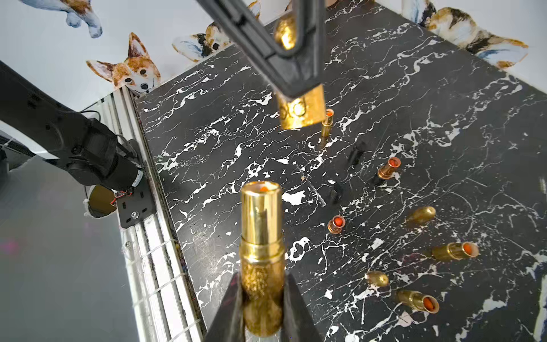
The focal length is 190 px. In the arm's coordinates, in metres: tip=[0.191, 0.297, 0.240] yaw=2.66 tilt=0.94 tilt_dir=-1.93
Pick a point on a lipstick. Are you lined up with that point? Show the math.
Lipstick: at (260, 218)
Where the gripper would land if lowered vertically: (266, 282)
Offset right in the picture ≈ 0.004 m
Offset up in the picture ≈ 0.020 m
Picture right, in the arm's axes = (cos(yaw), sin(yaw)) = (cos(2.66), sin(2.66)) = (-0.886, 0.463)
Picture up, in the arm's axes = (-sin(yaw), cos(yaw)) = (-0.463, -0.886)
Move = offset right × picture right + offset up × picture up = 0.004 × (-0.886, 0.463) + 0.020 × (-0.463, -0.886) = (-0.013, -0.016) m
Goal = tip + move = (0.191, 0.297) + (-0.013, -0.016) = (0.178, 0.281) m
Distance to move = √((-0.013)² + (-0.016)²) = 0.021 m
Lined up (within 0.02 m)? 0.021 ≥ 0.02, so no
